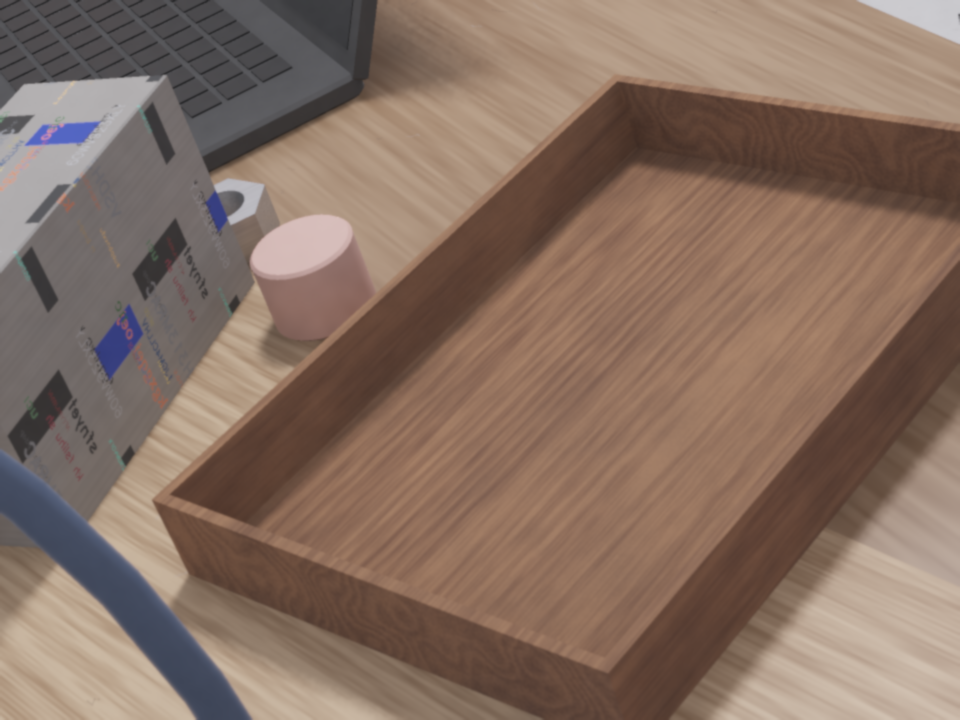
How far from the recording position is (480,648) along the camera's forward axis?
0.616m

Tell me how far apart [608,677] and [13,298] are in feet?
0.887

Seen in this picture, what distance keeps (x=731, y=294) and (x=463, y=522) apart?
0.139 m

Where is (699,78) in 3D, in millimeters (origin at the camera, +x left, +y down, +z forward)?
(-95, -121, 895)

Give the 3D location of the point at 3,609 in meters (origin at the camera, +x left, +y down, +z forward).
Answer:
(0.169, 0.089, 0.737)

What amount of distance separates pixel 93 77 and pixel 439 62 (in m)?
0.186

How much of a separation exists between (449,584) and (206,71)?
1.364 feet

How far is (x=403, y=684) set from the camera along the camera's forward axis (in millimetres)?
648

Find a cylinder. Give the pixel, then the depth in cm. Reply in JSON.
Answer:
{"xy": [311, 276], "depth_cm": 79.8}

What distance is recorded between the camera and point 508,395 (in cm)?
74.7

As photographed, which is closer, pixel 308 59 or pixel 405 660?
pixel 405 660

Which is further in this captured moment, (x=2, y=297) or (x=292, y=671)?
(x=2, y=297)

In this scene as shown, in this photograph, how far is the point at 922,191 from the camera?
30.32 inches

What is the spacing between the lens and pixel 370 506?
28.30 inches

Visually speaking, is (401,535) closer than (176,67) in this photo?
Yes

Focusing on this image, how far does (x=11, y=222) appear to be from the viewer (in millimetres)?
744

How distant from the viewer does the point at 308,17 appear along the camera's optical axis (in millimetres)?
1003

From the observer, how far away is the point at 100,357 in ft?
2.524
